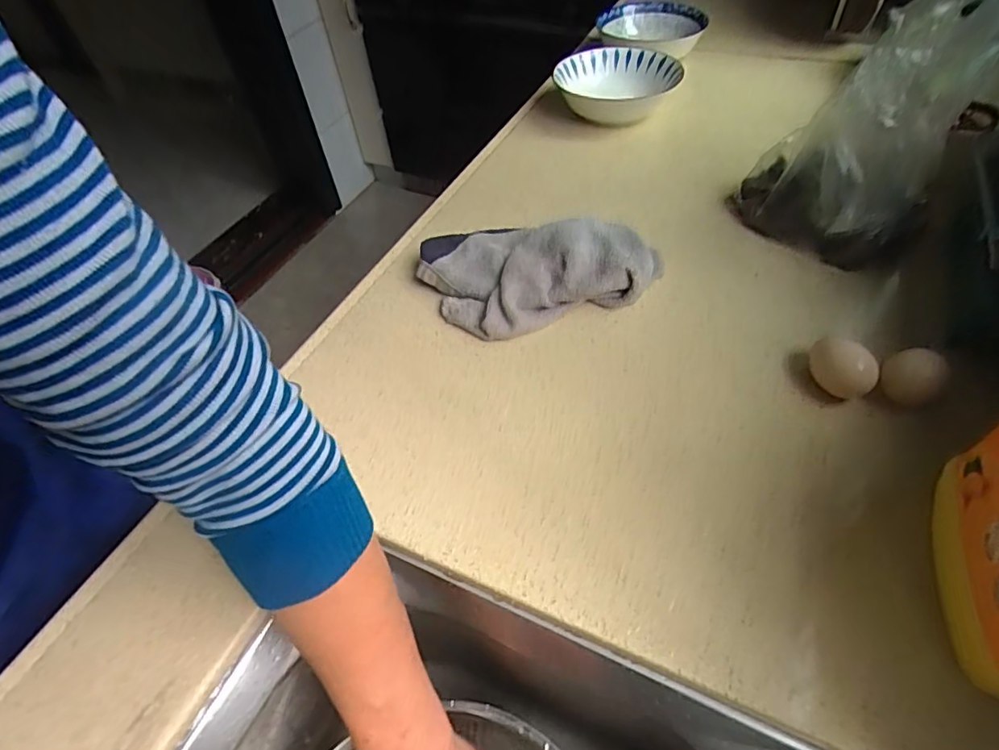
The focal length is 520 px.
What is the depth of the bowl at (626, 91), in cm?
75.5
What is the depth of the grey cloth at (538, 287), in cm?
52.1
